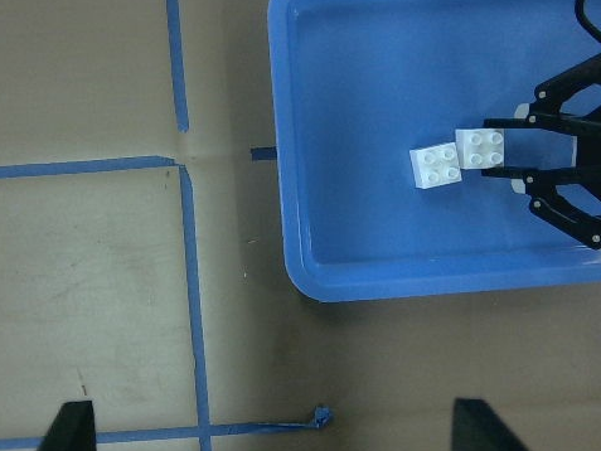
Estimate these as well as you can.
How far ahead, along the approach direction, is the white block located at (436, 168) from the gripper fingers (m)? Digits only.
0.321
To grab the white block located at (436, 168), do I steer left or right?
right
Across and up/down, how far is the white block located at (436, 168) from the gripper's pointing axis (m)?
0.151 to the right and 0.045 up
